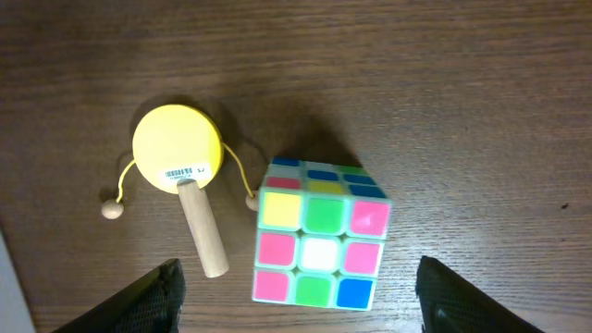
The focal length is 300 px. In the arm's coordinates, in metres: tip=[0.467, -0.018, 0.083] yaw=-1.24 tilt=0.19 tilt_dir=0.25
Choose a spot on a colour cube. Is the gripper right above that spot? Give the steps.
Colour cube: pixel (324, 216)
Spot straight below the gripper: (292, 227)
Error right in the image ≈ 0.013 m
Error up in the image ≈ 0.005 m
Image right, in the arm's axes = (cos(yaw), sin(yaw)) = (cos(-1.24), sin(-1.24)) = (0.325, -0.946)
Image up, in the arm's axes = (-sin(yaw), cos(yaw)) = (0.946, 0.325)
Move = error right × image right + error up × image up = 0.013 × (0.325, -0.946) + 0.005 × (0.946, 0.325) = (0.009, -0.011) m
Goal = tip + move = (0.467, -0.018) + (0.009, -0.011) = (0.476, -0.029) m
Distance to move = √(0.009² + (-0.011)²) = 0.014 m
Lined up (within 0.02 m)? 0.014 < 0.02, so yes
